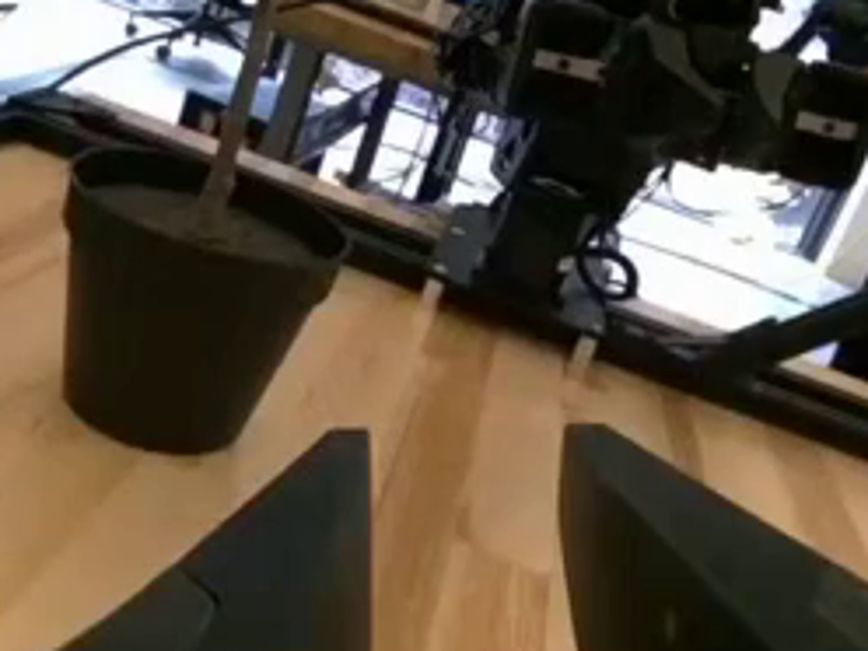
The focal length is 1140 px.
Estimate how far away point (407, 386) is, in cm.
62.4
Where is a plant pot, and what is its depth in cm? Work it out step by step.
Position in the image: (183, 309)
Edges: (71, 269), (289, 345)
Size in pixels = √((289 − 71)² + (345 − 269)²) = 231 px
True size ≈ 9.3 cm
Depth = focal length × true size ÷ size in pixels = 1140 × 9.3 ÷ 231 = 45.9 cm
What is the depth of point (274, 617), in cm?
6.8
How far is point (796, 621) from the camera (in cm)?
6.7
